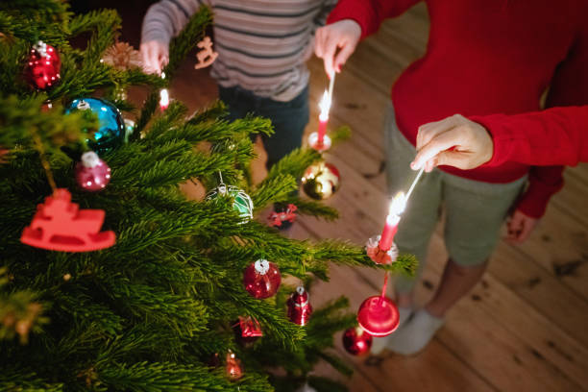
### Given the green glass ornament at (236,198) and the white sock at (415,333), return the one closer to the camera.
The green glass ornament.

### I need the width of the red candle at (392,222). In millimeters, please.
Approx. 14 mm.

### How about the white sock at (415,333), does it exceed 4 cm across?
Yes.

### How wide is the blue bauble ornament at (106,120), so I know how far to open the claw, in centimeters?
Approx. 6.3 cm.

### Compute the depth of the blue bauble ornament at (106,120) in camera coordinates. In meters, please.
Approx. 0.656 m.

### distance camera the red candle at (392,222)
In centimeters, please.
Approx. 69.6 cm.

